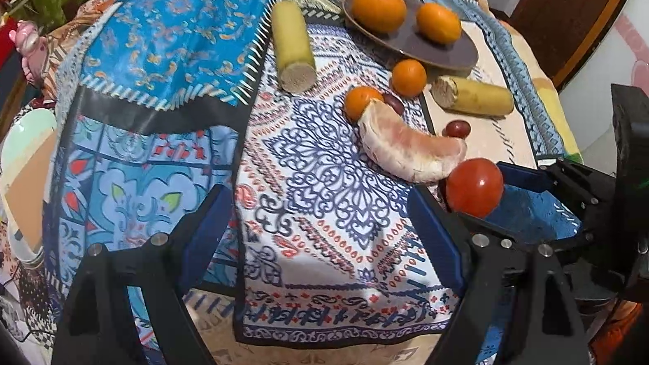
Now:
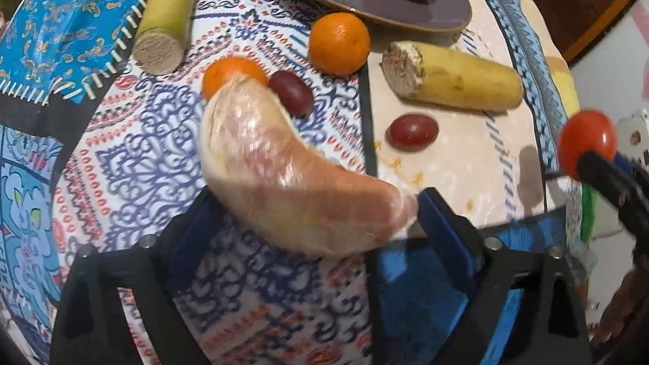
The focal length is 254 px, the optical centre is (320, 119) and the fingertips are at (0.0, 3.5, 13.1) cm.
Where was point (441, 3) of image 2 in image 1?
[456, 49]
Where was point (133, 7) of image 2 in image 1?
[253, 41]
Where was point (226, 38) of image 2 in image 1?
[338, 72]
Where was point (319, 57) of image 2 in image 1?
[400, 86]
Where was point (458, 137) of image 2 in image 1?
[477, 131]
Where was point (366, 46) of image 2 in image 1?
[425, 80]
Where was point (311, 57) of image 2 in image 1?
[392, 86]
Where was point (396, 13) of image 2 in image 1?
[434, 58]
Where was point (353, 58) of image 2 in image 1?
[419, 87]
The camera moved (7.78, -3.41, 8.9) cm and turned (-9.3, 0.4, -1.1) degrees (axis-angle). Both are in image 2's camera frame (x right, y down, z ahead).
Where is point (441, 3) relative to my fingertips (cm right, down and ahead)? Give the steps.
Same point in image 1: (456, 49)
Lens distortion: too large to triangulate
Estimated depth ≈ 19.4 cm
Right of the camera ≈ 10.9 cm
Down from the camera ≈ -10.5 cm
From the fingertips = (right, down, depth) - fingertips = (10.9, -10.5, 19.4) - (0.0, 3.5, 13.1) = (10.9, -14.0, 6.3) cm
Between the fingers? no
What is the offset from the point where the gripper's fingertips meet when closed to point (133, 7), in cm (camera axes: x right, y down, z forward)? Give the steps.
Same point in image 1: (253, 41)
Lens distortion: too large to triangulate
Estimated depth ≈ 14.3 cm
Right of the camera ≈ -14.7 cm
Down from the camera ≈ -8.8 cm
From the fingertips = (right, down, depth) - fingertips = (-14.7, -8.8, 14.3) - (0.0, 3.5, 13.1) = (-14.7, -12.3, 1.2) cm
Between the fingers? no
